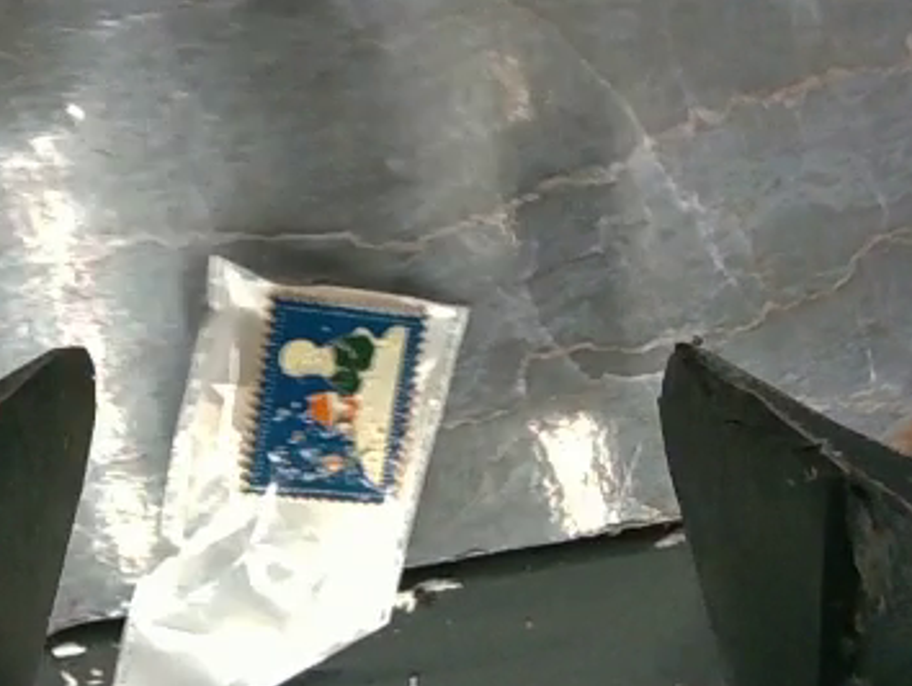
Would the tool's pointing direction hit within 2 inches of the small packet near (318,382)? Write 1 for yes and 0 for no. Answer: 1
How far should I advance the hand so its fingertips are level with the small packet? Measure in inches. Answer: The small packet is 0.7 inches ahead.
